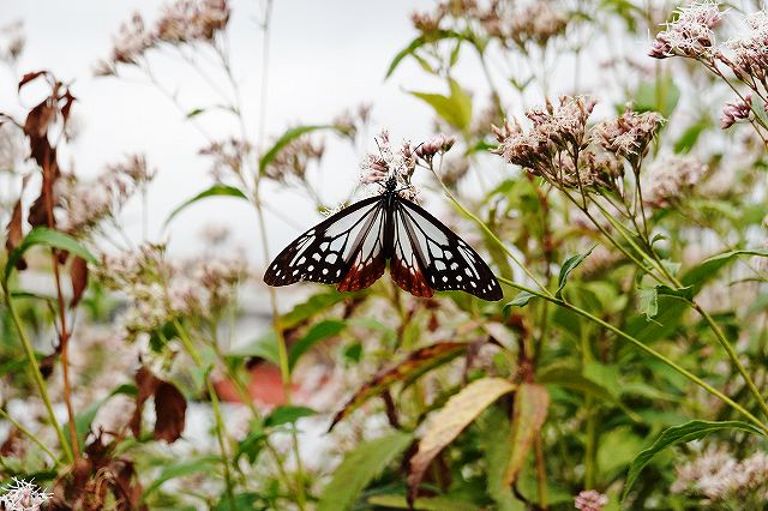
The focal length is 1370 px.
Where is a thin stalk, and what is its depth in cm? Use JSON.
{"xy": [490, 234], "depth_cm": 53.8}
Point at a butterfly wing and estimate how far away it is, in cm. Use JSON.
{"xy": [334, 250], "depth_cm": 54.7}
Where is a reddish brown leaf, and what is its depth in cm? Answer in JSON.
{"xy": [401, 373], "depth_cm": 64.7}
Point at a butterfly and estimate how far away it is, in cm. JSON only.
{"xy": [379, 245], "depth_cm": 54.5}
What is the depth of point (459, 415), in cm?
59.6
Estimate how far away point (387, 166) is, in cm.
55.7
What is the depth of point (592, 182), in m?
0.56
